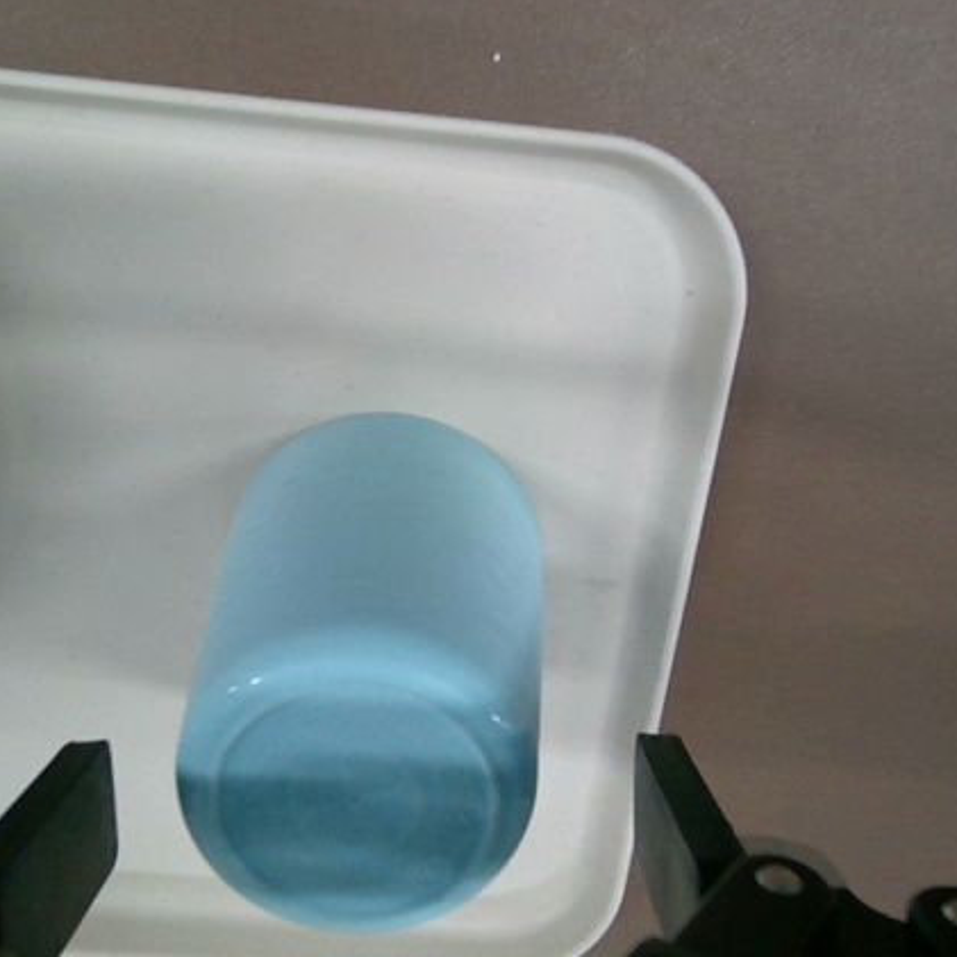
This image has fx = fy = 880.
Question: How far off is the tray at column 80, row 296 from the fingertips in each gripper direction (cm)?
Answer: Left by 6.6 centimeters, then up by 8.7 centimeters, then forward by 3.2 centimeters.

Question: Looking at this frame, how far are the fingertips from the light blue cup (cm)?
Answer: 4.2 centimeters.

